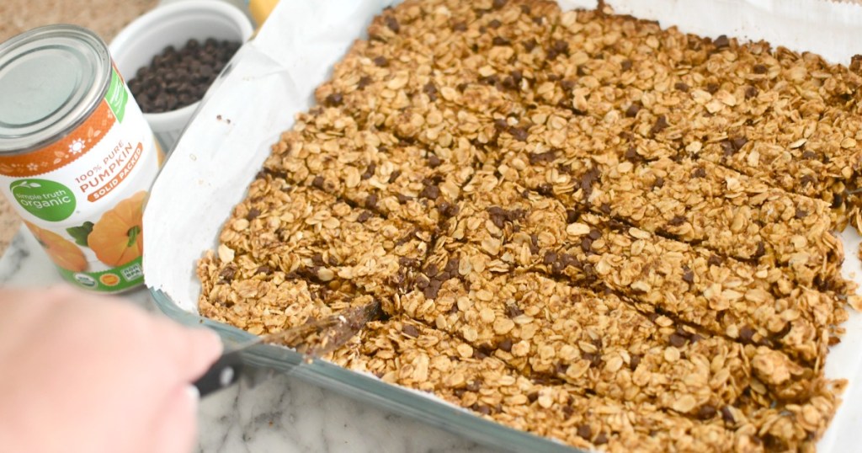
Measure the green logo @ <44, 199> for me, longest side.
The longest side of the green logo @ <44, 199> is approximately 3.7 cm.
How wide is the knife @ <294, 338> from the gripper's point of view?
The width across the knife @ <294, 338> works out to 1.9 cm.
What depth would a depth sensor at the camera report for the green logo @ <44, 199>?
From the viewpoint of this photo, the green logo @ <44, 199> is 65.6 cm away.
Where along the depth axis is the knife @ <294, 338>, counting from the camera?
Measured from the camera, the knife @ <294, 338> is 63.6 cm away.
